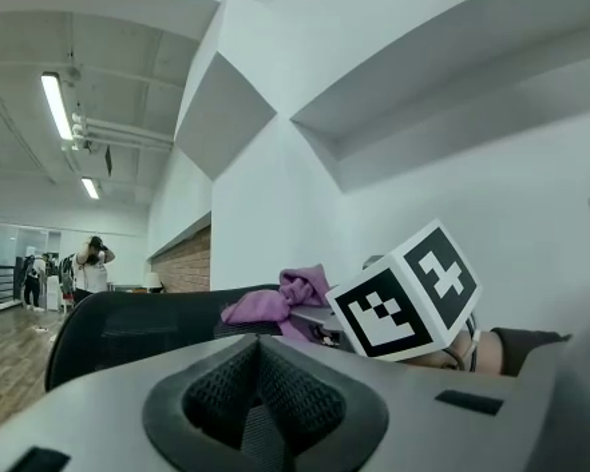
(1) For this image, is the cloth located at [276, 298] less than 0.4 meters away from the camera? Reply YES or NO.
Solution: YES
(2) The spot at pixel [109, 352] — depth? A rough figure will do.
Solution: Maybe 0.15 meters.
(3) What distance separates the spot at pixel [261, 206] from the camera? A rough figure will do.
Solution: Somewhere near 0.46 meters.
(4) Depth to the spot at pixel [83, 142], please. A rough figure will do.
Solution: 1.67 meters, roughly.
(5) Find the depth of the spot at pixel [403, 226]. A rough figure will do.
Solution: Around 0.41 meters.
